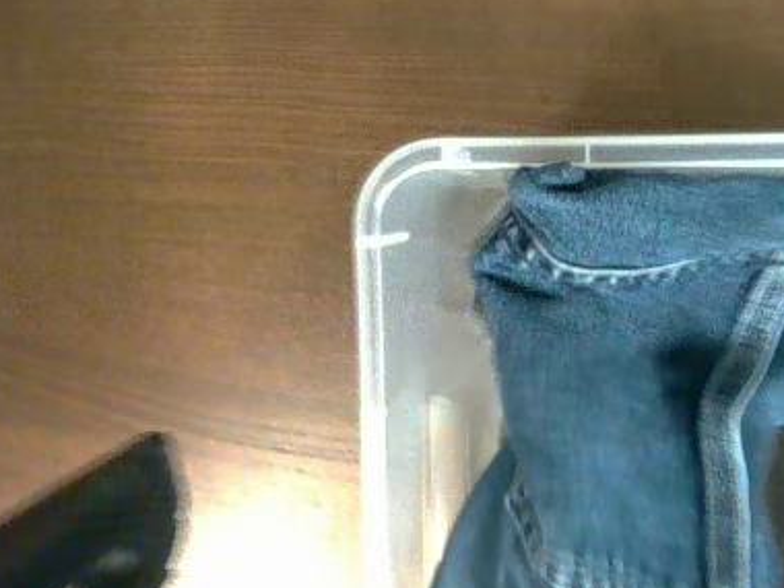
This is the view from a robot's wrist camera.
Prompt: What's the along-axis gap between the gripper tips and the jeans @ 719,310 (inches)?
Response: Roughly 4.7in.

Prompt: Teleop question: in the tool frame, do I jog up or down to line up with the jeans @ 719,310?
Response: Down.

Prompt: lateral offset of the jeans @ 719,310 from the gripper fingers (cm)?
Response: Right: 8.2cm.

